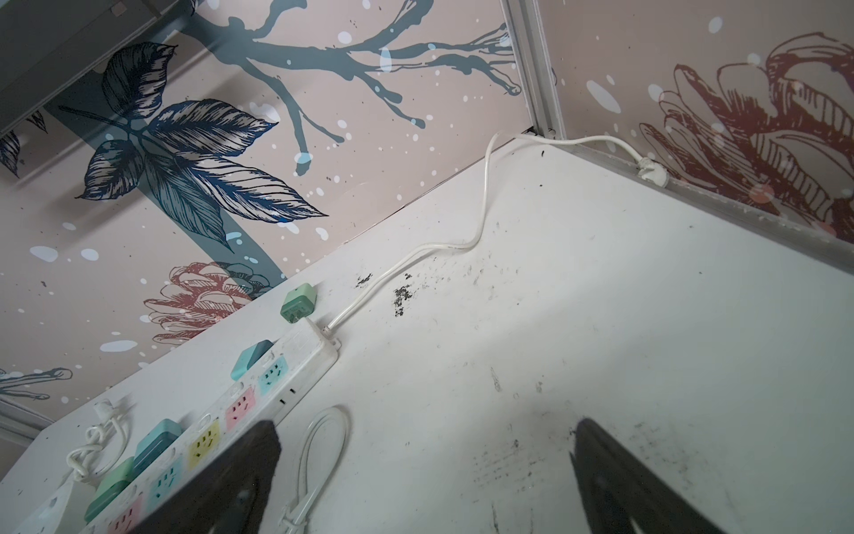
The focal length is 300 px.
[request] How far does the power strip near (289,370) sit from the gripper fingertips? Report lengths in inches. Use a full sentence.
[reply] The gap from the gripper tips to the power strip near (289,370) is around 10.7 inches.
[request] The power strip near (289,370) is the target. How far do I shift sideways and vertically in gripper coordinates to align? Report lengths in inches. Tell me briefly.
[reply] It's 5.6 inches left and 6.0 inches down.
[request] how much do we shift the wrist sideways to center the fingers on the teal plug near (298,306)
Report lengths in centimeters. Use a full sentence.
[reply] The TCP must translate sideways to align with the teal plug near (298,306), by 17.9 centimeters left.
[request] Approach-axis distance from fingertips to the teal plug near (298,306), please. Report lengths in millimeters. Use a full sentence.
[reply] The approach-axis offset between the TCP and the teal plug near (298,306) is 297 millimeters.
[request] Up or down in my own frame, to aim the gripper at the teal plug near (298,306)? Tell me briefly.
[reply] The gripper should go down.
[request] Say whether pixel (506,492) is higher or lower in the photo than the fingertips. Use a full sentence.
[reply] In the photo, pixel (506,492) appears lower than the fingertips.
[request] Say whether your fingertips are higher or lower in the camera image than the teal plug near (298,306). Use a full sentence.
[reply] In the camera image, the fingertips appear lower than the teal plug near (298,306).
